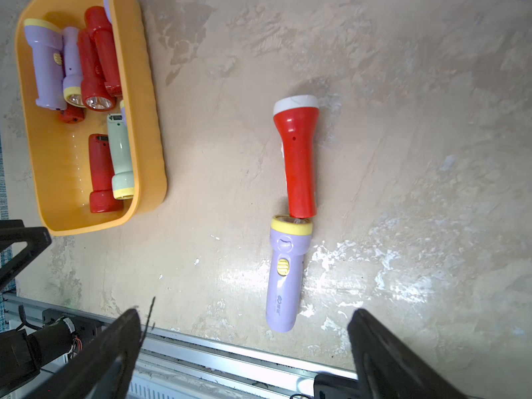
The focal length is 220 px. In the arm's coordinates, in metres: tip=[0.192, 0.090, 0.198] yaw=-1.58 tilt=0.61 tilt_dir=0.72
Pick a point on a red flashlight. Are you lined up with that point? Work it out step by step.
Red flashlight: at (295, 110)
Spot straight below the gripper: (310, 245)
Offset right in the picture: about -0.013 m
Offset up in the picture: about 0.129 m
Picture right, in the arm's axes = (cos(yaw), sin(yaw)) = (cos(-1.58), sin(-1.58)) = (-0.009, -1.000)
Picture up, in the arm's axes = (-sin(yaw), cos(yaw)) = (1.000, -0.009)
Move = offset right * picture right + offset up * picture up = -0.013 * (-0.009, -1.000) + 0.129 * (1.000, -0.009) = (0.129, 0.012) m
Goal = tip + move = (0.192, 0.090) + (0.129, 0.012) = (0.321, 0.102) m
Distance to move = sqrt(0.129^2 + 0.012^2) = 0.130 m
Lined up (within 0.02 m)? 0.130 >= 0.02, so no
